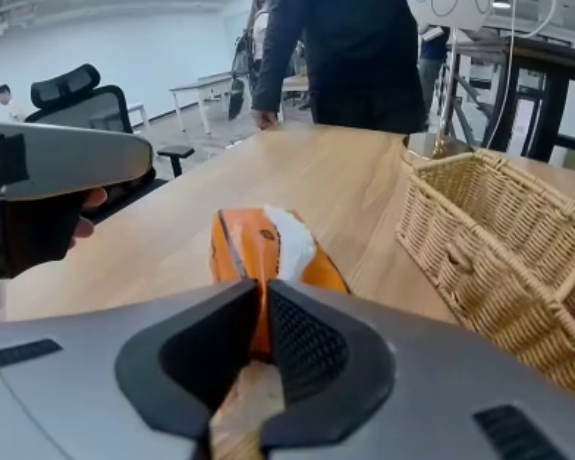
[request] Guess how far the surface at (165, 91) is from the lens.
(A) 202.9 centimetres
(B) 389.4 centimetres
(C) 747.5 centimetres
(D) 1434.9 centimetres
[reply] (B) 389.4 centimetres
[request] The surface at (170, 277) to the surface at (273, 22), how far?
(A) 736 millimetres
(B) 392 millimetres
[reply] (A) 736 millimetres
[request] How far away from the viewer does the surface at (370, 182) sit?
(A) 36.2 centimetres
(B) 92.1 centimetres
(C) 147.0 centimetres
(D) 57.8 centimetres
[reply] (A) 36.2 centimetres
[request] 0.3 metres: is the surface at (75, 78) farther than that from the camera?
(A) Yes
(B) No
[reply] (A) Yes
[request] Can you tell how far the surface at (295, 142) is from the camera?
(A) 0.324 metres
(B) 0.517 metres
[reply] (B) 0.517 metres
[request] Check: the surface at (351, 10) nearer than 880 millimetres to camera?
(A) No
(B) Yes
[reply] (B) Yes
